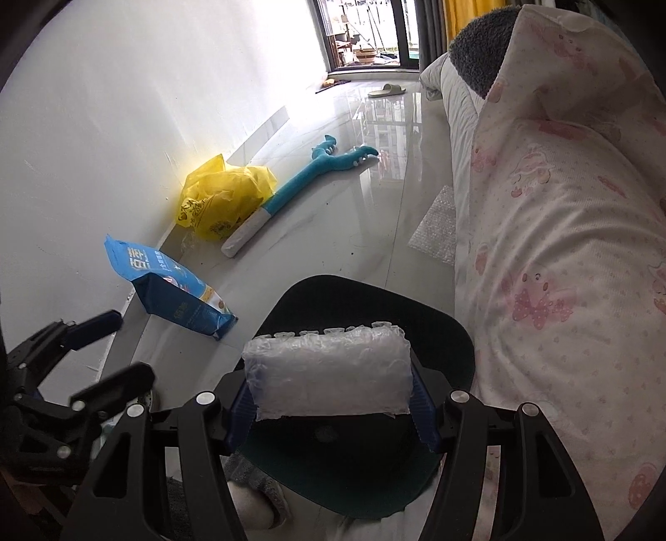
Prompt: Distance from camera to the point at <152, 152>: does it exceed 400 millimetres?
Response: yes

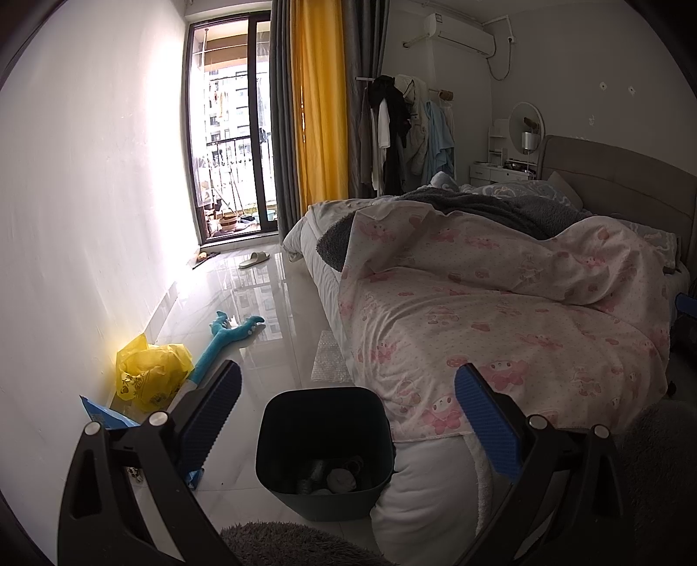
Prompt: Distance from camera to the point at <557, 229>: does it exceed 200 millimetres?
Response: yes

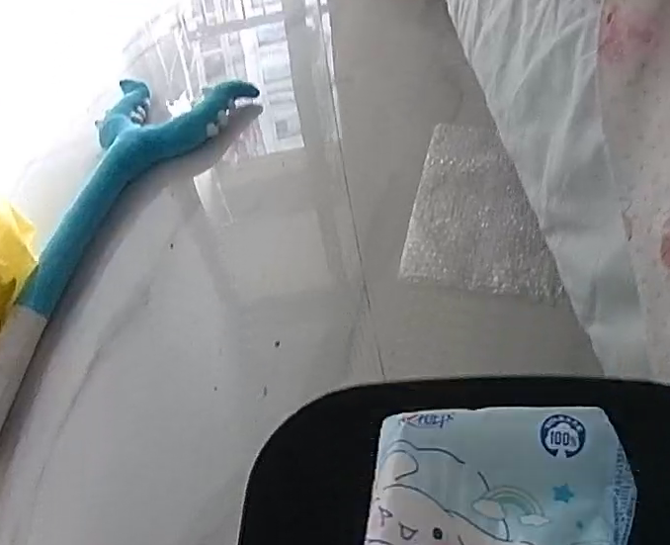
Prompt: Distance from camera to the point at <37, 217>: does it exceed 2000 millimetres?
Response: no

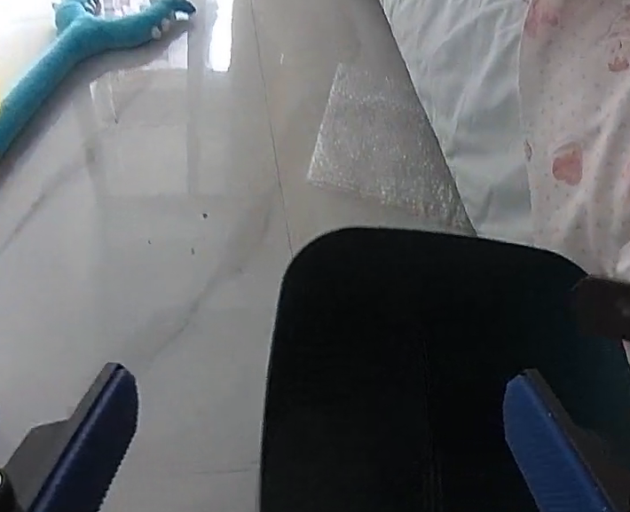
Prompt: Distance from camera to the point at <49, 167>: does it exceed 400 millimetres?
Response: yes

